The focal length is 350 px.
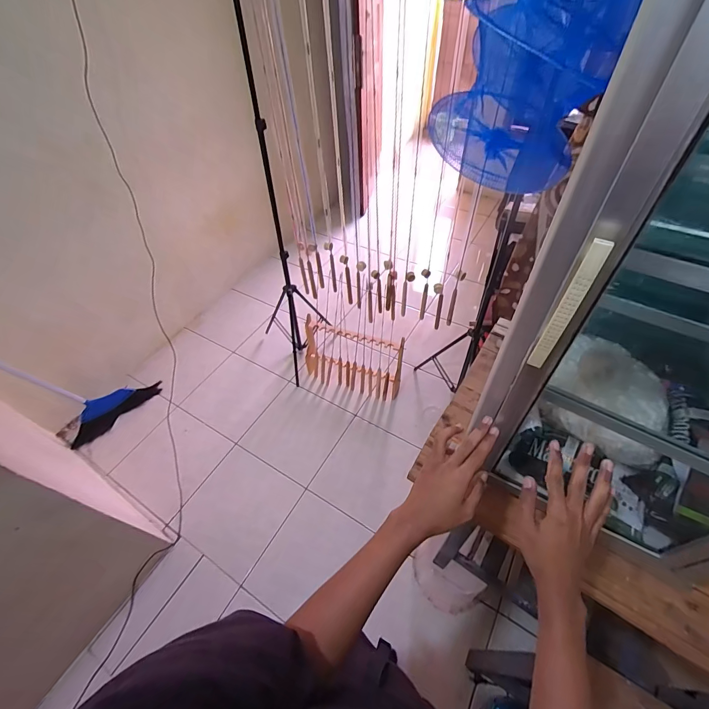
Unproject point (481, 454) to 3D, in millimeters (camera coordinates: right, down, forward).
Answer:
(166, 131, 462)

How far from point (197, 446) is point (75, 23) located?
4.760 feet

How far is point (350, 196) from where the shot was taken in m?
1.10

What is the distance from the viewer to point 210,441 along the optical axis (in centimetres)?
158.1

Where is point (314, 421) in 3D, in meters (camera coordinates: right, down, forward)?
(-0.186, 0.315, 1.657)

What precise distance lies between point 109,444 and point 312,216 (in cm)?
137.1

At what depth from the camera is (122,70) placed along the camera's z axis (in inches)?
47.71

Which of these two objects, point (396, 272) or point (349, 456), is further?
point (349, 456)

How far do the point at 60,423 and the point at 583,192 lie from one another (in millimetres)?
2177

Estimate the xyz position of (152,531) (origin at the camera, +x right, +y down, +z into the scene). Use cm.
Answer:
(-72.8, 63.8, 126.8)

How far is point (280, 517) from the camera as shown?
139.0 centimetres

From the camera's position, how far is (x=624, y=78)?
0.23m

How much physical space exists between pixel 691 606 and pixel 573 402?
35.8 cm

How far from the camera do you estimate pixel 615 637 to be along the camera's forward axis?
830 mm

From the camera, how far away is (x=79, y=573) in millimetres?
1083

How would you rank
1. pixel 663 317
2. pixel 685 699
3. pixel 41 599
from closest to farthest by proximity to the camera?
pixel 663 317, pixel 685 699, pixel 41 599

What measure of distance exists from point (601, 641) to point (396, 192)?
4.175 feet

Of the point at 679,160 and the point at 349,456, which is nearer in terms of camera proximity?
the point at 679,160

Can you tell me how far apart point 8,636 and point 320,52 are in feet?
5.66

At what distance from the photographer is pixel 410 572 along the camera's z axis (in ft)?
4.07

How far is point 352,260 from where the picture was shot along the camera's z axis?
129.4 centimetres

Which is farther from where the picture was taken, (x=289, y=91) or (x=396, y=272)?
(x=396, y=272)

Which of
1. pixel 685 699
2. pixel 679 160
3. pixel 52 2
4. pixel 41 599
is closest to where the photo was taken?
pixel 679 160
